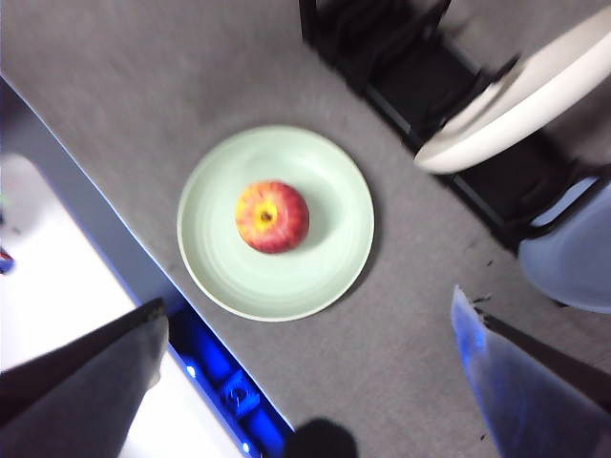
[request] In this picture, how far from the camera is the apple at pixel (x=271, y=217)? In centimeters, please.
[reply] 39
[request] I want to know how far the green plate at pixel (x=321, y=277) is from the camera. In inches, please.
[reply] 17
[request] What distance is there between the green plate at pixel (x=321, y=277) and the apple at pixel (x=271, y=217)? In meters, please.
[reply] 0.09
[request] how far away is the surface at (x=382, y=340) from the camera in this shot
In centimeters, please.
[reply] 43
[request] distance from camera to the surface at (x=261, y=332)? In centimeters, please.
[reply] 43
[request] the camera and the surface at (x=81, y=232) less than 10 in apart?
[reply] Nope
